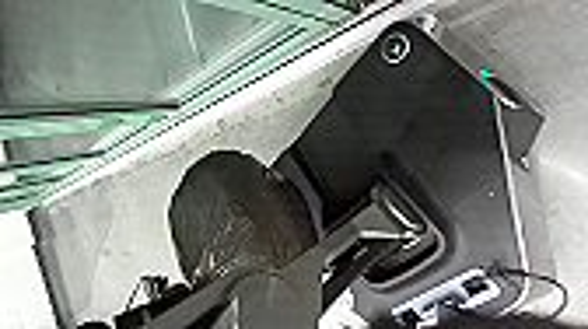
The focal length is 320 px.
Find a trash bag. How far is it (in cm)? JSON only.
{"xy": [243, 225], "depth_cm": 52.9}
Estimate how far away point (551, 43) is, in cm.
70.0
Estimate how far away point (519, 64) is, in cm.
74.7
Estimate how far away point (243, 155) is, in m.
0.60
